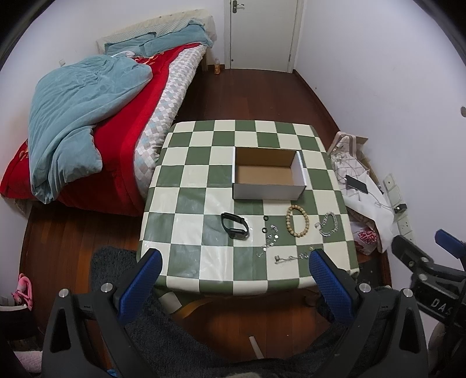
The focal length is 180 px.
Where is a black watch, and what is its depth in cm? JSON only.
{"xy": [233, 233], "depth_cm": 39.4}
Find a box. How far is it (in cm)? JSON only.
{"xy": [264, 174], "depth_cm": 50.7}
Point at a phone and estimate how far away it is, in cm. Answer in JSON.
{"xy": [351, 183], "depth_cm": 78.8}
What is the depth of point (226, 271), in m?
0.374
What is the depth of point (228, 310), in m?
0.684
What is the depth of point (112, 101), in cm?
56.2
